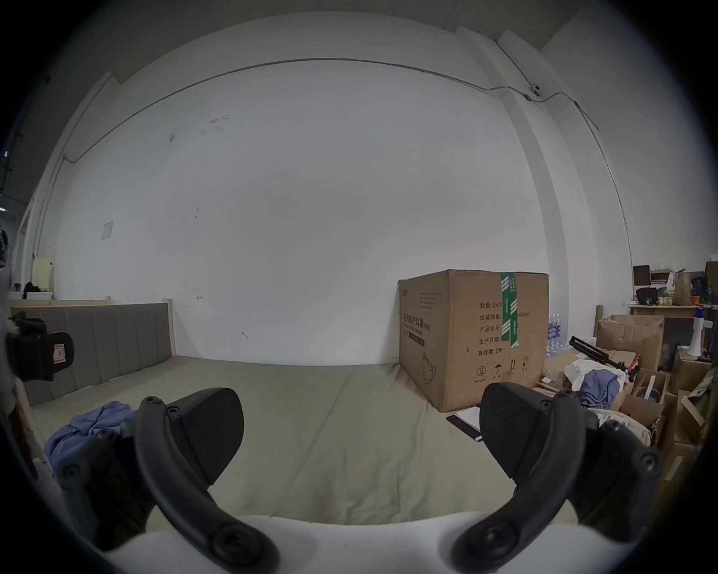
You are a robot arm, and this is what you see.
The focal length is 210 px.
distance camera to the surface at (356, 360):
1.21 m
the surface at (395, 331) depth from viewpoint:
1.24 m
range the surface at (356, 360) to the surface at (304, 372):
0.32 m
